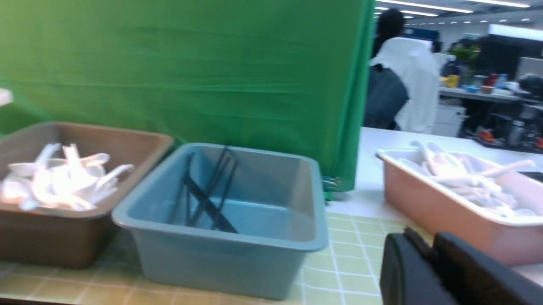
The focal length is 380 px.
Estimate the camera's range to the spot at pixel 252,131. In mm, please. Return JSON. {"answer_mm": 663}
Can you tell how far the spot at pixel 336,21 is from the camera (mm)? Return JSON. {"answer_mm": 594}
camera distance: the spot at pixel 255,53 less than the spot at pixel 285,258? Return JSON. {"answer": false}
Note to self: check how much farther the spot at pixel 306,28 is from the camera than the spot at pixel 409,280. In mm, please. Return JSON. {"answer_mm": 514}
From the camera, how far is the spot at pixel 464,230 (mm)? Return JSON. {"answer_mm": 558}
